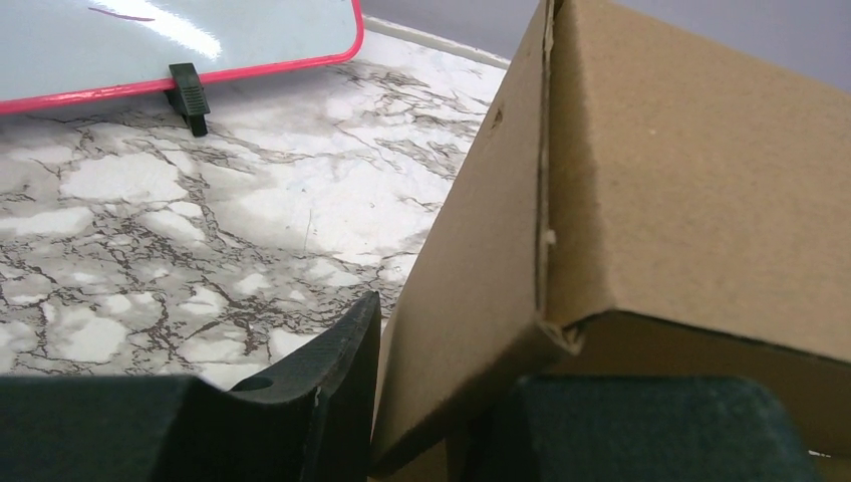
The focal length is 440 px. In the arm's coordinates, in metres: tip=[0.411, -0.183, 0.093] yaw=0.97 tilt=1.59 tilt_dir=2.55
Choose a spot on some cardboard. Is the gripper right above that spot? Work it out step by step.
Cardboard: pixel (636, 253)
Where the gripper would land: (365, 390)
Offset right in the picture: about -0.002 m
Offset up in the picture: about -0.059 m, ignoring height (the point only appears above the landing spot because of the viewpoint)
Picture right, in the arm's axes = (cos(yaw), sin(yaw)) = (cos(0.97), sin(0.97)) = (0.565, 0.825)
Picture up, in the arm's axes = (-sin(yaw), cos(yaw)) = (-0.825, 0.565)
Move = offset right * picture right + offset up * picture up = -0.002 * (0.565, 0.825) + (-0.059) * (-0.825, 0.565) = (0.048, -0.035) m
Goal = tip + move = (0.411, -0.183) + (0.048, -0.035) = (0.459, -0.218) m
Length of the move = sqrt(0.048^2 + (-0.035)^2) = 0.059 m
Lined up (within 0.02 m)? 0.059 >= 0.02, so no
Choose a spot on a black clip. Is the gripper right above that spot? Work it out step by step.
Black clip: pixel (187, 99)
Where the gripper would land: (365, 390)
Offset right in the picture: about -0.126 m
Offset up in the picture: about 0.149 m
Picture right, in the arm's axes = (cos(yaw), sin(yaw)) = (cos(0.97), sin(0.97)) = (0.565, 0.825)
Picture up, in the arm's axes = (-sin(yaw), cos(yaw)) = (-0.825, 0.565)
Move = offset right * picture right + offset up * picture up = -0.126 * (0.565, 0.825) + 0.149 * (-0.825, 0.565) = (-0.194, -0.020) m
Goal = tip + move = (0.411, -0.183) + (-0.194, -0.020) = (0.217, -0.203) m
Length of the move = sqrt((-0.194)^2 + (-0.020)^2) = 0.195 m
Lined up (within 0.02 m)? 0.195 >= 0.02, so no
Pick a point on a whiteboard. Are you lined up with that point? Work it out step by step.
Whiteboard: pixel (89, 49)
Where the gripper would land: (365, 390)
Offset right in the picture: about -0.173 m
Offset up in the picture: about 0.150 m
Picture right, in the arm's axes = (cos(yaw), sin(yaw)) = (cos(0.97), sin(0.97)) = (0.565, 0.825)
Picture up, in the arm's axes = (-sin(yaw), cos(yaw)) = (-0.825, 0.565)
Move = offset right * picture right + offset up * picture up = -0.173 * (0.565, 0.825) + 0.150 * (-0.825, 0.565) = (-0.221, -0.058) m
Goal = tip + move = (0.411, -0.183) + (-0.221, -0.058) = (0.190, -0.241) m
Length of the move = sqrt((-0.221)^2 + (-0.058)^2) = 0.228 m
Lined up (within 0.02 m)? 0.228 >= 0.02, so no
